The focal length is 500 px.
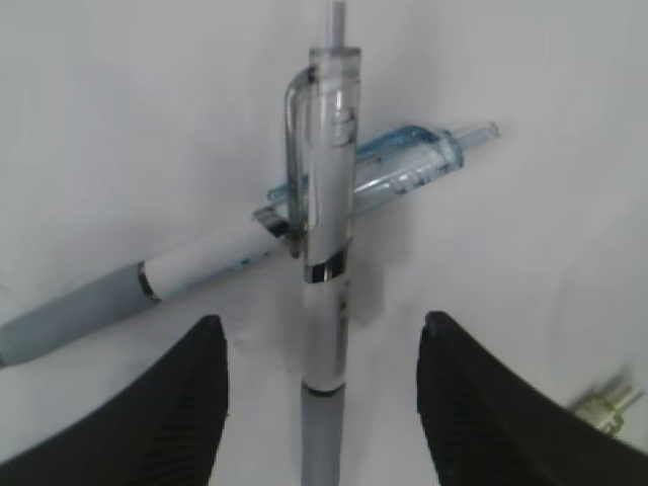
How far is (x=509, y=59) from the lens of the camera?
0.131 m

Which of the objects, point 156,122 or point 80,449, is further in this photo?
point 156,122

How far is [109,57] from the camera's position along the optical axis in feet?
0.391

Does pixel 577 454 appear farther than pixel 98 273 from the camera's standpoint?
No

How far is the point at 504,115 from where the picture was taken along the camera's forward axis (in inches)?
5.29

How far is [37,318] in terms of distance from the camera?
0.123 meters

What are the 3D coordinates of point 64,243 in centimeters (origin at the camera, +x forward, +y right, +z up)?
(12.7, -6.7, -0.5)

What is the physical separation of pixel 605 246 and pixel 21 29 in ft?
0.537

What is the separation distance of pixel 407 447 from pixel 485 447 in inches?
3.27

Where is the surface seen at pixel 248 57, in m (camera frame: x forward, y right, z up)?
(0.123, -0.019, 0.041)

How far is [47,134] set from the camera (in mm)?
121

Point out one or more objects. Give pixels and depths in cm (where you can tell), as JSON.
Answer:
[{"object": "clear-barrelled pen", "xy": [328, 201]}, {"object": "blue-tinted pen", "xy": [384, 178], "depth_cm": 12.7}]

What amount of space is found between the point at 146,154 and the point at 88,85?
2.0 cm

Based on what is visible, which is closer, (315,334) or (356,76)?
(356,76)

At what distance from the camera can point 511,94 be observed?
133mm

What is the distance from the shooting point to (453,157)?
0.128 m

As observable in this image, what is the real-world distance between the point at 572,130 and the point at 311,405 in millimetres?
103

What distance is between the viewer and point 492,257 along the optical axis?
14.3 centimetres
